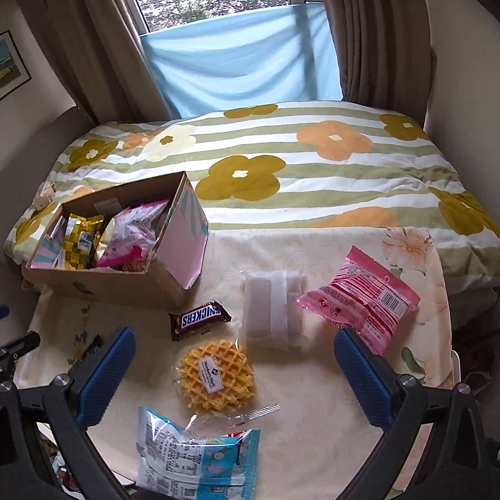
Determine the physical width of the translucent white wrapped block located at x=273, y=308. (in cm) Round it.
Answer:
I'd say 7 cm.
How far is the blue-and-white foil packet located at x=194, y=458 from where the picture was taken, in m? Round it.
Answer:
0.17 m from the camera.
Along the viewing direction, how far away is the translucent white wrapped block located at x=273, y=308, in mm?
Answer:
About 254 mm.
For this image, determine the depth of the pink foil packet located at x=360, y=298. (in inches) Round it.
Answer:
8 in or so.
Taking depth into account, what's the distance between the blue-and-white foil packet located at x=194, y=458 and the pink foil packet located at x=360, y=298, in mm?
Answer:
Best guess: 228 mm.
